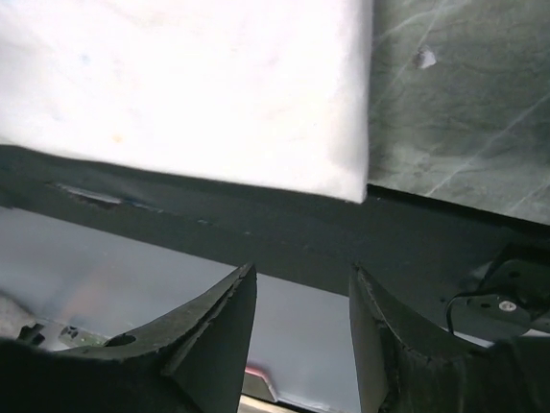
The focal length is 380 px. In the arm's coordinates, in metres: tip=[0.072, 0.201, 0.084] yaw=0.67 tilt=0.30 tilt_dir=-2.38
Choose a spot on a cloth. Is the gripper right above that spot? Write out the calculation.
Cloth: pixel (227, 88)
Where the gripper would land: (338, 177)
Error right in the image: about -0.051 m
Error up in the image: about 0.039 m
Image right, in the arm's axes = (cos(yaw), sin(yaw)) = (cos(0.67), sin(0.67)) = (0.784, 0.621)
Image up, in the arm's axes = (-sin(yaw), cos(yaw)) = (-0.621, 0.784)
Move = error right * image right + error up * image up = -0.051 * (0.784, 0.621) + 0.039 * (-0.621, 0.784) = (-0.064, -0.001) m
Goal = tip + move = (0.072, 0.201) + (-0.064, -0.001) = (0.008, 0.200) m
Length of the move = sqrt((-0.064)^2 + (-0.001)^2) = 0.064 m
Lined up (within 0.02 m)? 0.064 >= 0.02, so no
